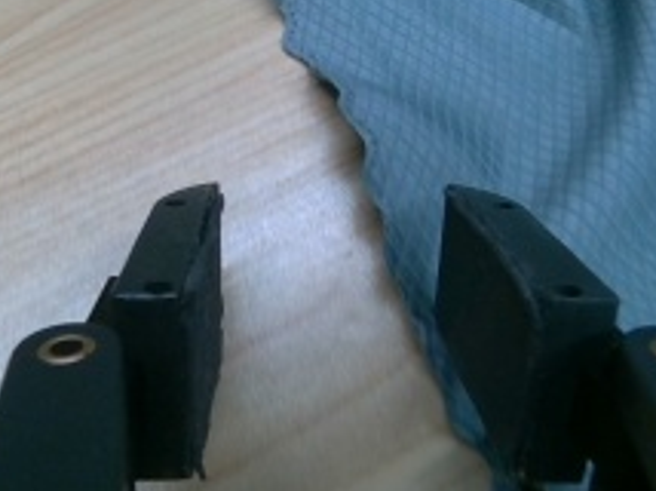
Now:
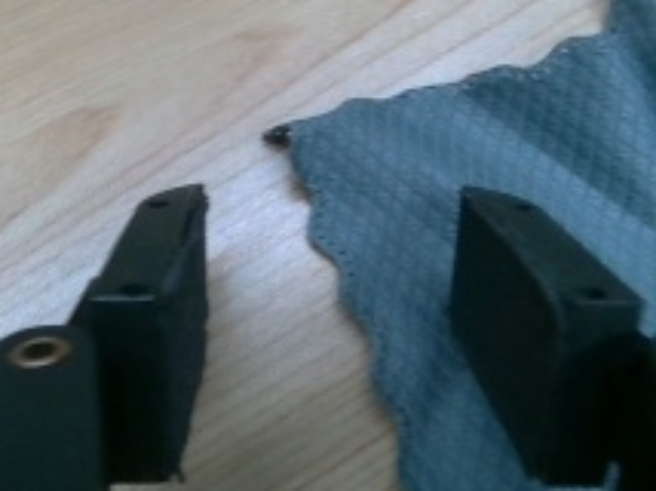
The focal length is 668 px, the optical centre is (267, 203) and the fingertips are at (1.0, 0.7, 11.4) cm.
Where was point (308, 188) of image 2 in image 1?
[282, 11]
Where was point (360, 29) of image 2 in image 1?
out of view
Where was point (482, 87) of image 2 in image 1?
out of view
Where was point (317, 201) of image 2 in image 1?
[289, 20]
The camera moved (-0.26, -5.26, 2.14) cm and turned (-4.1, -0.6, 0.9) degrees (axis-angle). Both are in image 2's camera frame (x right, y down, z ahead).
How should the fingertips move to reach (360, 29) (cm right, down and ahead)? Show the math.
In image 1: out of view, so can't triangulate
Estimated depth: about 13.4 cm
Right of the camera = (x - centre x) * depth / focal length = (360 - 267) * 13.4 / 668 = 1.9 cm
Down from the camera = (y - centre y) * depth / focal length = (29 - 203) * 13.4 / 668 = -3.5 cm
From the fingertips = (right, down, depth) - fingertips = (1.9, -3.5, 13.4) - (1.0, 0.7, 11.4) = (0.9, -4.2, 2.0) cm
Between the fingers? no
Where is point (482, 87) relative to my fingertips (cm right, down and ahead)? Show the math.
In image 1: out of view, so can't triangulate
Estimated depth: about 12.8 cm
Right of the camera = (x - centre x) * depth / focal length = (482 - 267) * 12.8 / 668 = 4.1 cm
Down from the camera = (y - centre y) * depth / focal length = (87 - 203) * 12.8 / 668 = -2.2 cm
From the fingertips = (right, down, depth) - fingertips = (4.1, -2.2, 12.8) - (1.0, 0.7, 11.4) = (3.1, -2.9, 1.4) cm
Between the fingers? no
